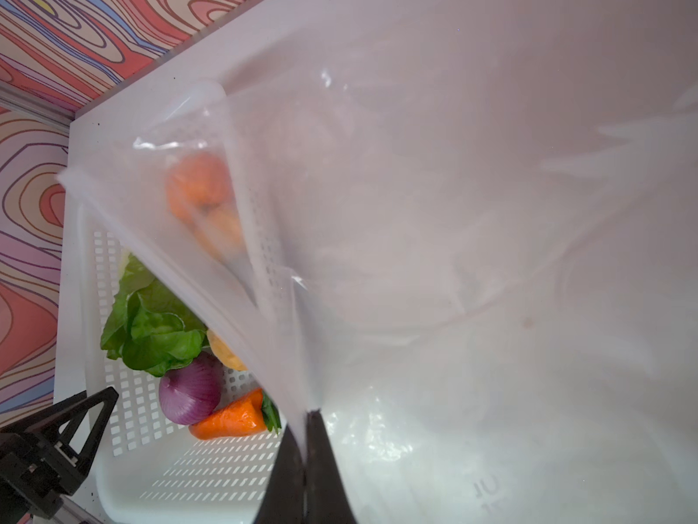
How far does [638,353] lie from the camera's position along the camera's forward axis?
0.221 m

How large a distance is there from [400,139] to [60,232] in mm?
762

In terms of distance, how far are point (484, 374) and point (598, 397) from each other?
0.218ft

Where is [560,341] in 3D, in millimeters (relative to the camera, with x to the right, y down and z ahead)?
(149, 53, 236)

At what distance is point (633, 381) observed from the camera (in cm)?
22.1

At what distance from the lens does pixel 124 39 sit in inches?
17.35

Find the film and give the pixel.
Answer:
(447, 227)

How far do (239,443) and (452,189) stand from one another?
0.318 m

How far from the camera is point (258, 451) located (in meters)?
0.278

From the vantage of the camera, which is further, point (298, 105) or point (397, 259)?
point (298, 105)

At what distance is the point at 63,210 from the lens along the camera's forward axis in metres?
0.583

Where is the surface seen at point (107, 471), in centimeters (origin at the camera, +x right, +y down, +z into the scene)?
(-26.4, 21.5, 28.5)

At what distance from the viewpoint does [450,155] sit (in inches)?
10.71

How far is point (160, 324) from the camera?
0.252 m

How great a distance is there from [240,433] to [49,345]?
598mm

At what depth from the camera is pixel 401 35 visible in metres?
0.298

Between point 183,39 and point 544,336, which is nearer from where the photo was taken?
point 544,336

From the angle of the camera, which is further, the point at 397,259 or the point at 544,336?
the point at 397,259
